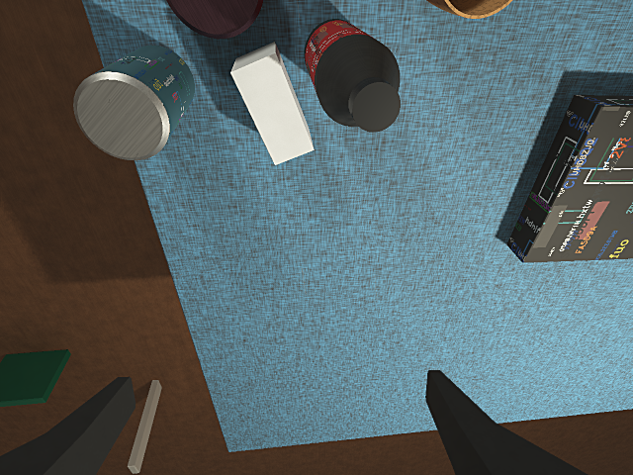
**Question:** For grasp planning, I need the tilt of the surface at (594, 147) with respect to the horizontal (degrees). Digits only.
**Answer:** 0

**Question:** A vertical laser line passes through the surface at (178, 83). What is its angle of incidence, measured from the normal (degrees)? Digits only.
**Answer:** 90

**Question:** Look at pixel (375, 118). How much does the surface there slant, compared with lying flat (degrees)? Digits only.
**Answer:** 0

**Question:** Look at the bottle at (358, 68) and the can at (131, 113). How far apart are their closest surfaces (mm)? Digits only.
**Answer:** 113

